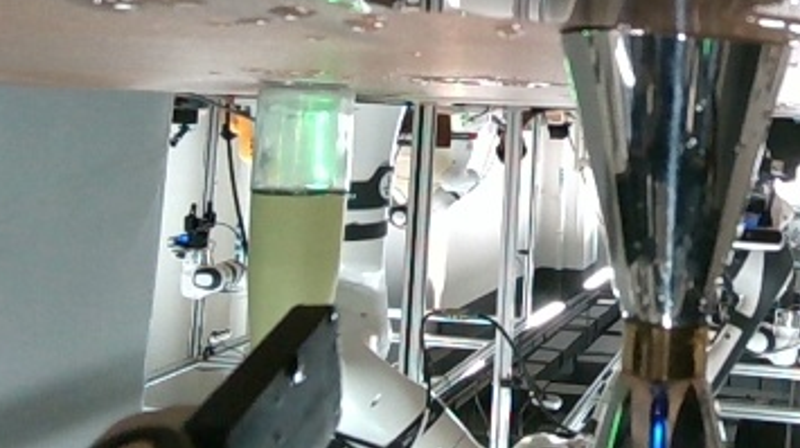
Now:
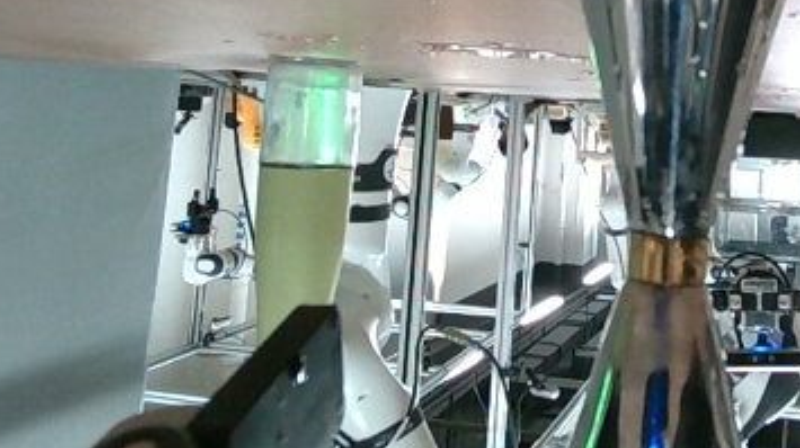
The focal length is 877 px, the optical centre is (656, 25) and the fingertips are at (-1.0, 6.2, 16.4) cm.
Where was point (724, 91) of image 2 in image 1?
[722, 172]
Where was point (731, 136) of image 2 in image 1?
[729, 217]
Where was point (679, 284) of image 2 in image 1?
[677, 376]
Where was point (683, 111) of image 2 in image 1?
[680, 197]
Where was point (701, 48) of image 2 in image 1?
[698, 131]
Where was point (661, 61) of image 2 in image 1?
[655, 144]
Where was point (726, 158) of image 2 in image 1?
[725, 241]
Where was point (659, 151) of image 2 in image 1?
[654, 239]
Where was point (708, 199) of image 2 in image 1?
[706, 285]
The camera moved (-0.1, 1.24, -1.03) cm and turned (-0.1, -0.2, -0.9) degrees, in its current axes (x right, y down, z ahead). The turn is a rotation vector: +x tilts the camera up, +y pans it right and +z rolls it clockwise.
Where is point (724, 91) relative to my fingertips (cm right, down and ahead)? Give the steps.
In image 1: (722, 172)
Lens distortion: small
Without the rotation = (722, 172) rotated by (0.1, 0.2, 0.9) degrees = (723, 172)
Parallax in y = 172 - 91 = 81 px
Pixels from centre = 172 - 25 = 147 px
Depth = (focal length * move down - pixels from centre * move ahead) / parallax = (877 * 1.24 - 147 * (-1.03)) / 81 = (1087.48 - (-151.41)) / 81 = 1238.89 / 81 = 15.3 cm
Right of the camera = (x - centre x) * depth / focal length = (724 - 656) * 15.3 / 877 = 1.2 cm
Down from the camera = (y - centre y) * depth / focal length = (91 - 25) * 15.3 / 877 = 1.2 cm
Offset = (right, down, depth) - fingertips = (1.2, 1.2, 15.3) - (-1.0, 6.2, 16.4) = (2.2, -5.0, -1.1) cm
Is that point where the fingertips would close? no
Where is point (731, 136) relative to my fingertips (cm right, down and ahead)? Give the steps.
In image 1: (729, 217)
Lens distortion: small
Without the rotation = (729, 217) rotated by (0.1, 0.2, 0.9) degrees = (729, 217)
Parallax in y = 217 - 136 = 81 px
Pixels from centre = 217 - 25 = 192 px
Depth = (focal length * move down - pixels from centre * move ahead) / parallax = (877 * 1.24 - 192 * (-1.03)) / 81 = (1087.48 - (-197.76)) / 81 = 1285.24 / 81 = 15.9 cm
Right of the camera = (x - centre x) * depth / focal length = (731 - 656) * 15.9 / 877 = 1.4 cm
Down from the camera = (y - centre y) * depth / focal length = (136 - 25) * 15.9 / 877 = 2.0 cm
Offset = (right, down, depth) - fingertips = (1.4, 2.0, 15.9) - (-1.0, 6.2, 16.4) = (2.4, -4.2, -0.5) cm
Is that point where the fingertips would close? no
